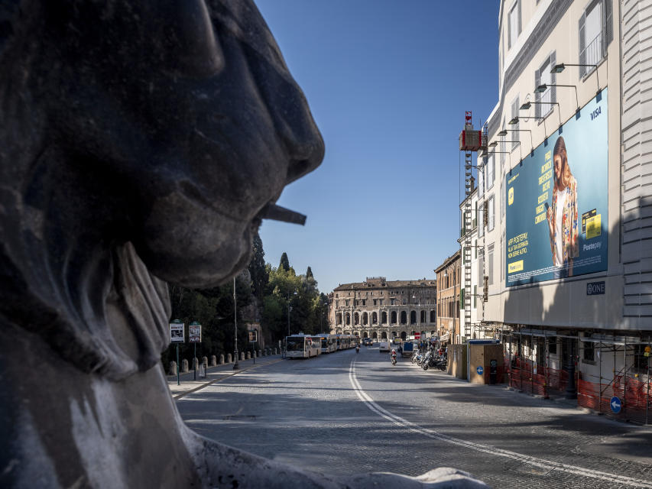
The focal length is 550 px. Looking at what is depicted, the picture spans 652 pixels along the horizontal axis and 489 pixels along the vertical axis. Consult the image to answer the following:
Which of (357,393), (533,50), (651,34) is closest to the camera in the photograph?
(651,34)

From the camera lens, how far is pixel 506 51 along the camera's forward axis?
2903 centimetres

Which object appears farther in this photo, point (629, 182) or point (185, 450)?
point (629, 182)

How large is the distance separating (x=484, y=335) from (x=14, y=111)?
37780 mm

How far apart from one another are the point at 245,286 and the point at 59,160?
4582 centimetres

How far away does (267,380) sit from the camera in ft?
82.2

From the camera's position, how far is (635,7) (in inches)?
584

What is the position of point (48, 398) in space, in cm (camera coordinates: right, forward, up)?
(-50, 98, -28)

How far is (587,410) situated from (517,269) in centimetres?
1015

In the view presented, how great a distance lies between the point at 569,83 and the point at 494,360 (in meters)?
12.0

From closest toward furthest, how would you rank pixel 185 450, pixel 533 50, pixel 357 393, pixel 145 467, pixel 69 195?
pixel 69 195
pixel 145 467
pixel 185 450
pixel 357 393
pixel 533 50

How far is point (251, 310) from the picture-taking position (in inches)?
2400

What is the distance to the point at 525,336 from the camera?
2800 cm

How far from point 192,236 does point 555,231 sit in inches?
852

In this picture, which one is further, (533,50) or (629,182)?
(533,50)

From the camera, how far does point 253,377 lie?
27229 millimetres

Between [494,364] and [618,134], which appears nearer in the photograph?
[618,134]

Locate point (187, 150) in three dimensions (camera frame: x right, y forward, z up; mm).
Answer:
(-289, 1146, 197)

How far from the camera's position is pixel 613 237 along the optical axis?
16.5 meters

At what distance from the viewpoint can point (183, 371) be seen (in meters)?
29.9

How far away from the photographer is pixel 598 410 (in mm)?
16288

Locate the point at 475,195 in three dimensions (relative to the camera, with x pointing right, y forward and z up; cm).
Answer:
(1074, 4001, 354)

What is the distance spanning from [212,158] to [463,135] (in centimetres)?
4012
